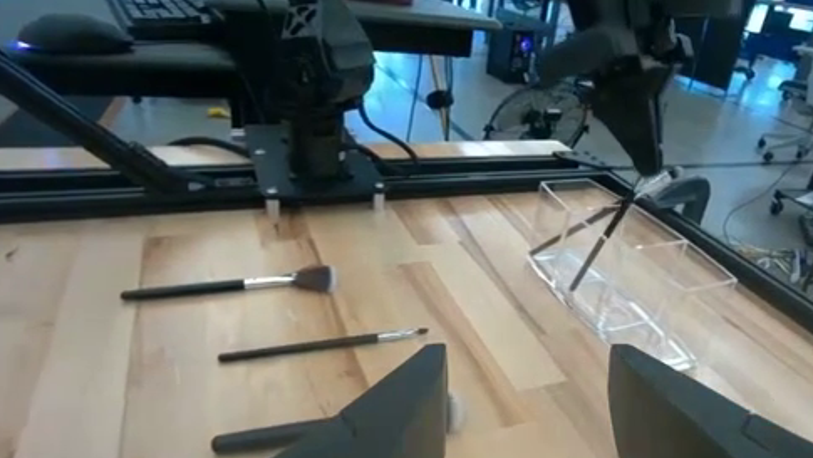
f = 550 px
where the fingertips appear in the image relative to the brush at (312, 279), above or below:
Below.
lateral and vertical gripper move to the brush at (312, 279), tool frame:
Left by 14.7 centimetres, down by 10.2 centimetres.
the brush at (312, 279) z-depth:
44.0 centimetres.
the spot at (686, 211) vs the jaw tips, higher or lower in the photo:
Higher.
